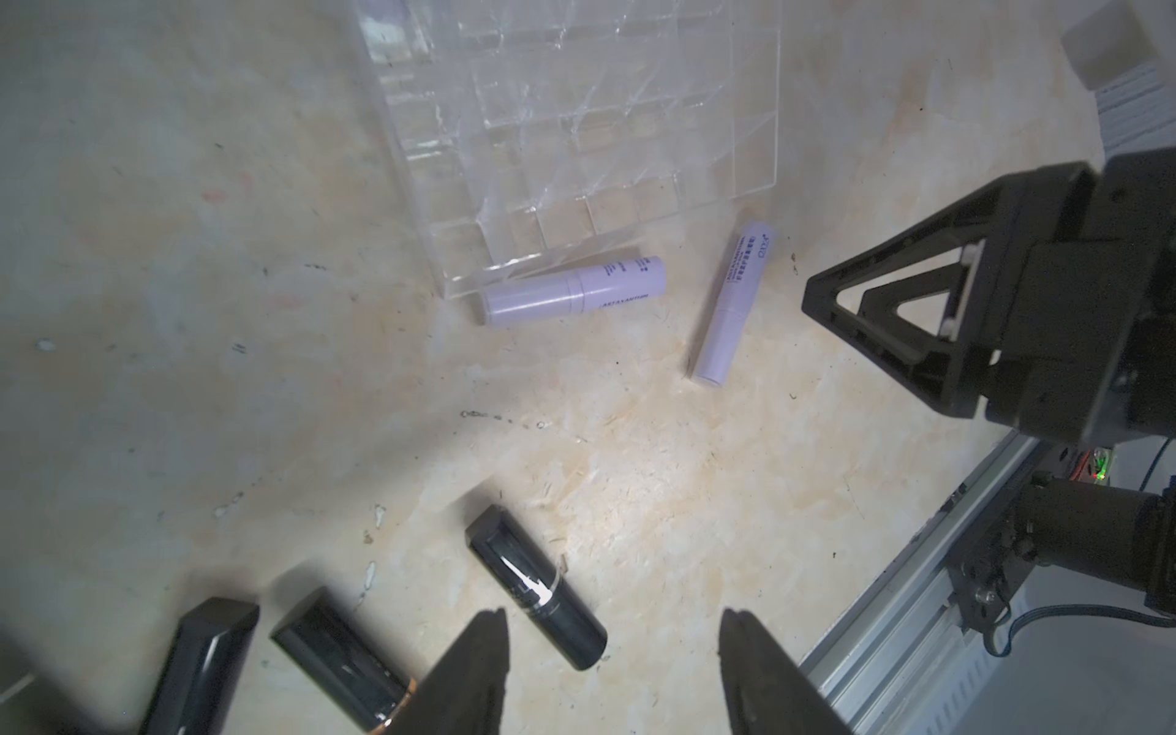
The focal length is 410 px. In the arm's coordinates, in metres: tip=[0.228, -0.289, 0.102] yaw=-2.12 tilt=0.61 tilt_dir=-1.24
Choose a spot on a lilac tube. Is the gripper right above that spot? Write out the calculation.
Lilac tube: pixel (741, 284)
Where the gripper would land: (525, 522)
Error right in the image: about 0.105 m
Error up in the image: about 0.097 m
Image right, in the arm's axes = (cos(yaw), sin(yaw)) = (cos(-2.12), sin(-2.12)) = (-0.522, -0.853)
Image up, in the arm's axes = (-sin(yaw), cos(yaw)) = (0.853, -0.522)
Move = error right * image right + error up * image up = 0.105 * (-0.522, -0.853) + 0.097 * (0.853, -0.522) = (0.028, -0.140) m
Goal = tip + move = (0.228, -0.289) + (0.028, -0.140) = (0.256, -0.429) m
Distance to move = sqrt(0.028^2 + (-0.140)^2) = 0.143 m
Lined up (within 0.02 m)? 0.143 >= 0.02, so no
